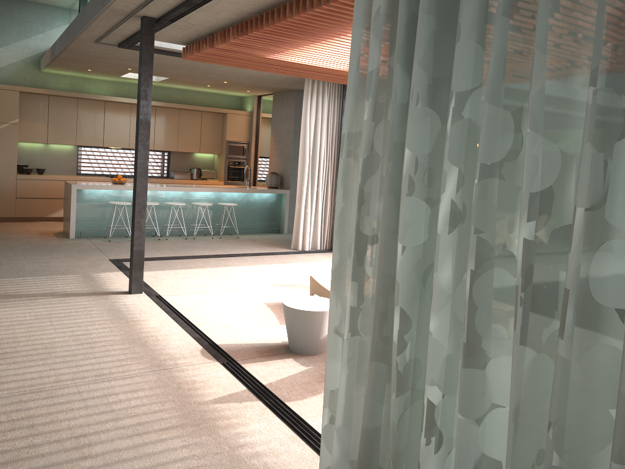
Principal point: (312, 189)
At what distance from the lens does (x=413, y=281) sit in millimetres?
1837

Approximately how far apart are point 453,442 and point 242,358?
2713mm

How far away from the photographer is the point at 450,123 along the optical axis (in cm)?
173

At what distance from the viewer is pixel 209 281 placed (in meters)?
6.69

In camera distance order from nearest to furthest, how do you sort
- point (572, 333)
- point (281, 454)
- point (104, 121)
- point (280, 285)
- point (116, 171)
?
point (572, 333) < point (281, 454) < point (280, 285) < point (104, 121) < point (116, 171)

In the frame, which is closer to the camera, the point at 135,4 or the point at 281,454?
the point at 281,454

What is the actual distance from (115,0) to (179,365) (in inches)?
134

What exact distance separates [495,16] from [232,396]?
9.36ft

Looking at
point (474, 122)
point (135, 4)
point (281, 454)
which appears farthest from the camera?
point (135, 4)

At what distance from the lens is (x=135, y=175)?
226 inches

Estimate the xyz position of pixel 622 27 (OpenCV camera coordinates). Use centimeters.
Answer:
(75, -39, 130)

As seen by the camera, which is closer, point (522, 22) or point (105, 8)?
point (522, 22)

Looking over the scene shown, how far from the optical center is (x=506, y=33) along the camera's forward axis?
61.3 inches

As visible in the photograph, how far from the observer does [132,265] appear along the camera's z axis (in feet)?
19.0

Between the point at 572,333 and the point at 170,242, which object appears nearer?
the point at 572,333

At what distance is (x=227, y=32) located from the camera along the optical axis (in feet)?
18.9

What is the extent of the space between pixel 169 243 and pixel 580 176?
8372 mm

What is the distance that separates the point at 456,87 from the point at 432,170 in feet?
0.93

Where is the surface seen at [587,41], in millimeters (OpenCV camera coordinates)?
(729, -392, 1431)

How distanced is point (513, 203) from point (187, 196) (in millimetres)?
8952

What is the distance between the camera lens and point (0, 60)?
10450 millimetres

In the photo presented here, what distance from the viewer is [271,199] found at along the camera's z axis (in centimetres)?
1102

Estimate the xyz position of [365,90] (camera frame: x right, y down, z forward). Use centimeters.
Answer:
(21, -39, 214)
